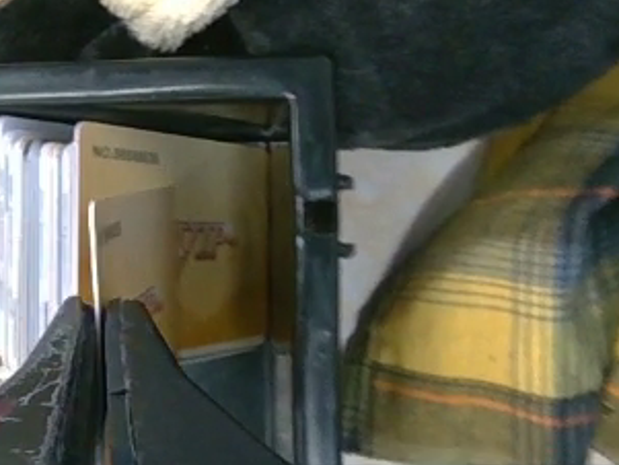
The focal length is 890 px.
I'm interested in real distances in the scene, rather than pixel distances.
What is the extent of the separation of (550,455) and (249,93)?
126 mm

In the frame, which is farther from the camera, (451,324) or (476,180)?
(476,180)

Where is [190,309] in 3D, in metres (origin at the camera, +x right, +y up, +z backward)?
(-0.029, -0.019, -0.214)

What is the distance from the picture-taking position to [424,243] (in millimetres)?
270

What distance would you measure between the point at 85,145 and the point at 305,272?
53 millimetres

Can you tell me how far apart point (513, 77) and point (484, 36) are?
1.4 centimetres

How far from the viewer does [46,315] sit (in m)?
0.187

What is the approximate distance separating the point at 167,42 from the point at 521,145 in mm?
114

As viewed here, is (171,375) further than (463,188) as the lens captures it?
No

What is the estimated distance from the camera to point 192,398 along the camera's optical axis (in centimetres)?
9.8

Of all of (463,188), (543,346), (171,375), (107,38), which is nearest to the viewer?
(171,375)

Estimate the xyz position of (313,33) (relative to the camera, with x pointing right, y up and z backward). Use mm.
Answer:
(0, 42, -189)

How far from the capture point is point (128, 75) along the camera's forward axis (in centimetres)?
18.7

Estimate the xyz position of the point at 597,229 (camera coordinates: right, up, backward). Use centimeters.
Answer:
(6.8, 0.1, -23.4)

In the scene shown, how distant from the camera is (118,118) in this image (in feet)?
0.670

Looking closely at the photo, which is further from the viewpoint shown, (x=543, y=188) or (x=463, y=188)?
(x=463, y=188)

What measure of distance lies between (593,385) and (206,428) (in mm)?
174

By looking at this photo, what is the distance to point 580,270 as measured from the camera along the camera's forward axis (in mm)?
231

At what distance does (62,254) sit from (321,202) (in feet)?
0.185

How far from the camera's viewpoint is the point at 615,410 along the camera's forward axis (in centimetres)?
26.4

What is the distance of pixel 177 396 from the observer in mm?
98

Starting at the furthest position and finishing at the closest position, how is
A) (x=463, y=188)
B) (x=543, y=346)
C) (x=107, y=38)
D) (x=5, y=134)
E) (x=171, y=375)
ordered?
(x=463, y=188)
(x=543, y=346)
(x=107, y=38)
(x=5, y=134)
(x=171, y=375)

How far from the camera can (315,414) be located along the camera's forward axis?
7.38 inches
